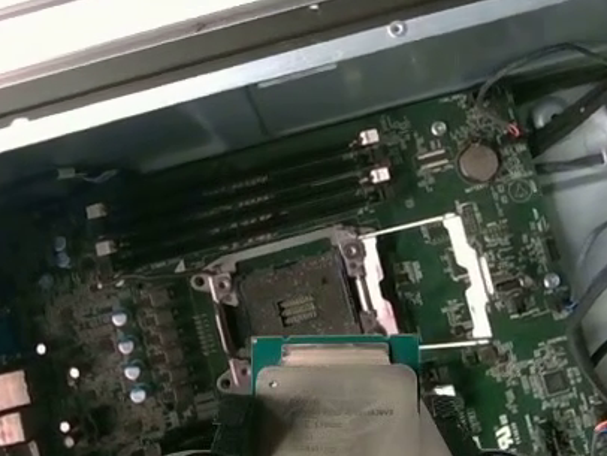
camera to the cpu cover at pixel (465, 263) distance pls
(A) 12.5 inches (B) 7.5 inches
A
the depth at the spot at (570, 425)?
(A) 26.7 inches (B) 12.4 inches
B
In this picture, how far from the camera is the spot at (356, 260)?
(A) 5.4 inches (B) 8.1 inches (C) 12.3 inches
C
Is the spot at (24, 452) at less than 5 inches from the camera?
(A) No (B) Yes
A
